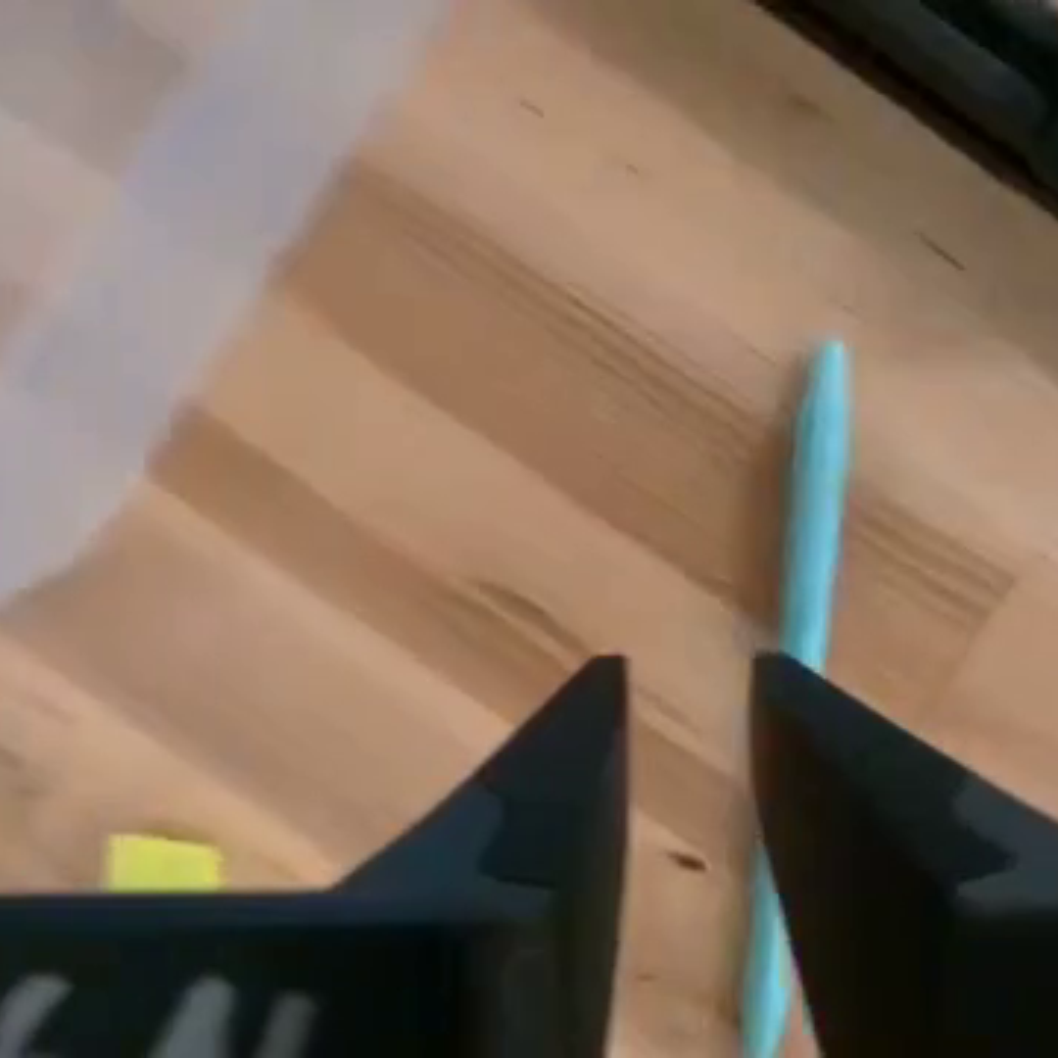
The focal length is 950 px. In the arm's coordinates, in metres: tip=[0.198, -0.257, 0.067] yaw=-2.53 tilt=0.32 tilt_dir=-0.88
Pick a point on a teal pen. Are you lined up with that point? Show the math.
Teal pen: at (821, 430)
Where the gripper would land: (674, 607)
Offset right in the image ≈ 0.028 m
Offset up in the image ≈ 0.034 m
Image right, in the arm's axes = (cos(yaw), sin(yaw)) = (cos(-2.53), sin(-2.53)) = (-0.819, -0.574)
Image up, in the arm's axes = (-sin(yaw), cos(yaw)) = (0.574, -0.819)
Move = offset right × image right + offset up × image up = 0.028 × (-0.819, -0.574) + 0.034 × (0.574, -0.819) = (-0.003, -0.044) m
New position = tip + move = (0.198, -0.257) + (-0.003, -0.044) = (0.195, -0.301) m
Length of the move = √((-0.003)² + (-0.044)²) = 0.044 m
Lined up (within 0.02 m)? 0.044 ≥ 0.02, so no
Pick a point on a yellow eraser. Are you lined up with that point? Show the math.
Yellow eraser: at (157, 865)
Where the gripper would land: (674, 607)
Offset right in the image ≈ -0.103 m
Offset up in the image ≈ -0.053 m
Image right, in the arm's axes = (cos(yaw), sin(yaw)) = (cos(-2.53), sin(-2.53)) = (-0.819, -0.574)
Image up, in the arm's axes = (-sin(yaw), cos(yaw)) = (0.574, -0.819)
Move = offset right × image right + offset up × image up = -0.103 × (-0.819, -0.574) + (-0.053) × (0.574, -0.819) = (0.054, 0.103) m
New position = tip + move = (0.198, -0.257) + (0.054, 0.103) = (0.252, -0.154) m
Length of the move = √(0.054² + 0.103²) = 0.116 m
Lined up (within 0.02 m)? 0.116 ≥ 0.02, so no
